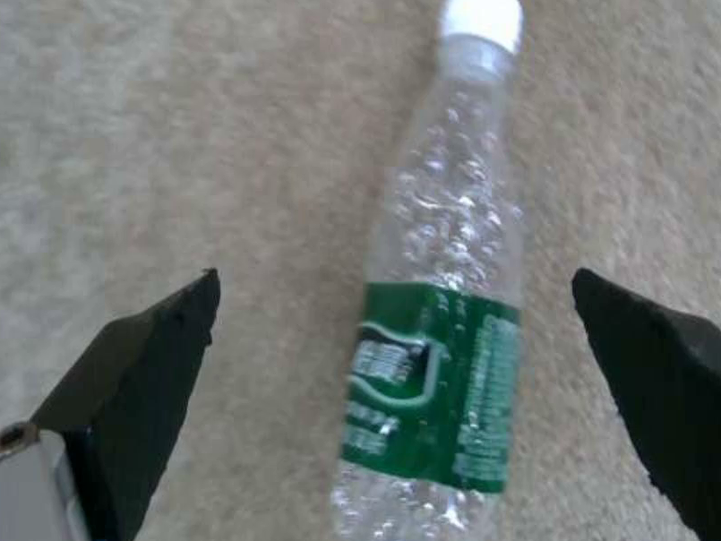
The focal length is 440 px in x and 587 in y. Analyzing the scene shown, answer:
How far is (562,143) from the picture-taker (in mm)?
225

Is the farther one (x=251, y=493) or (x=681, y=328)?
(x=251, y=493)

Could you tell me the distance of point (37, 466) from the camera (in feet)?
0.205

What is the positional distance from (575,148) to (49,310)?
0.268 metres

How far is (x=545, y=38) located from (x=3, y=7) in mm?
261

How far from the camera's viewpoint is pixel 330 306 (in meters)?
0.217

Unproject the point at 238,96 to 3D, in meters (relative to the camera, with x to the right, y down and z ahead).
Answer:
(-0.059, -0.063, 0.212)

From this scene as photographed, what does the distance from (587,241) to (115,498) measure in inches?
8.94

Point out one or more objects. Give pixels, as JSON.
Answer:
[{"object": "bottle", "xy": [443, 324]}]

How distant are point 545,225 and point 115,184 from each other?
0.214m

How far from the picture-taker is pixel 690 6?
0.737 ft

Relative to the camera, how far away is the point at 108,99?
0.678 ft

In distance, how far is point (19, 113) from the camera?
203 millimetres

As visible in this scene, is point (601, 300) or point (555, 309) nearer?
point (601, 300)

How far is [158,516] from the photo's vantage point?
20.7cm

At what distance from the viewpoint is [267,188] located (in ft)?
0.700

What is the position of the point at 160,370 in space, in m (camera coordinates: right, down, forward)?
(-0.042, 0.016, 0.091)
